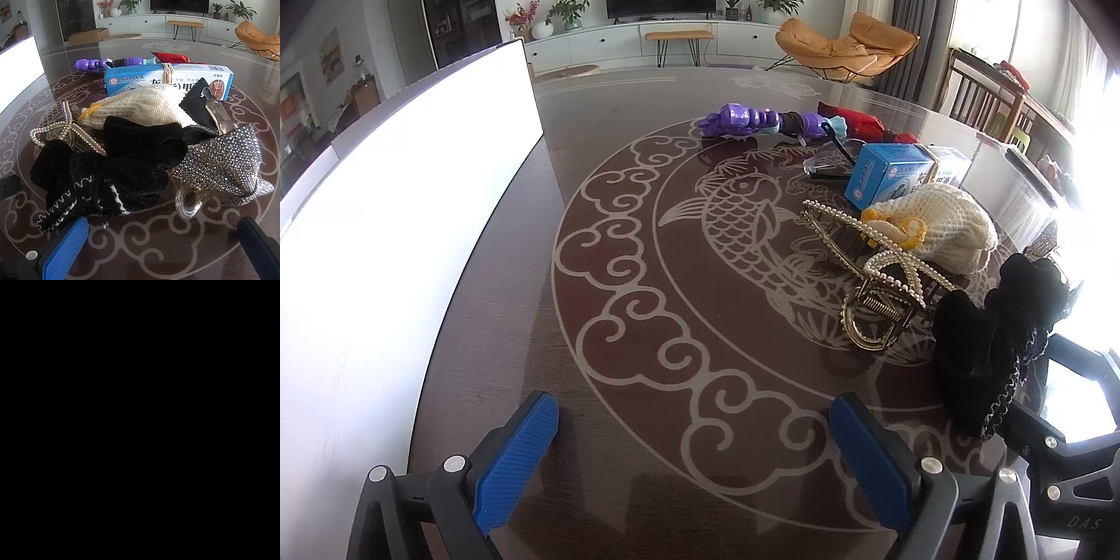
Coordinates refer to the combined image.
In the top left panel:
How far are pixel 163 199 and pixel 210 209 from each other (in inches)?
1.35

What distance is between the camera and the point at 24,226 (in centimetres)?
11.1

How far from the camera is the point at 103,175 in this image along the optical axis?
9.1cm

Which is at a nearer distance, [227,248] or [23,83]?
[227,248]

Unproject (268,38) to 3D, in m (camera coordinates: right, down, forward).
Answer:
(1.302, -1.183, 1.298)

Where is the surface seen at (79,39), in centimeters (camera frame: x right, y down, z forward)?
(-104.8, -170.0, 248.5)

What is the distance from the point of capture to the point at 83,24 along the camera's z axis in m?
2.65

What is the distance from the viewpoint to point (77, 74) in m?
0.30

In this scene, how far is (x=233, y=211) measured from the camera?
0.346 feet

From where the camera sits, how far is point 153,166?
83 mm

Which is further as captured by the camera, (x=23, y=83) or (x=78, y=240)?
(x=23, y=83)

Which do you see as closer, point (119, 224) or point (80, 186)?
point (80, 186)

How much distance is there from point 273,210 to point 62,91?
1.017 ft

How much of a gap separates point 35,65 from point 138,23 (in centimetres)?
266.8

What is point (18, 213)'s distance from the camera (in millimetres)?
120

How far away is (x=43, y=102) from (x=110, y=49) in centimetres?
23.8

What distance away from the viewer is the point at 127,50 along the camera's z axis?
373 millimetres
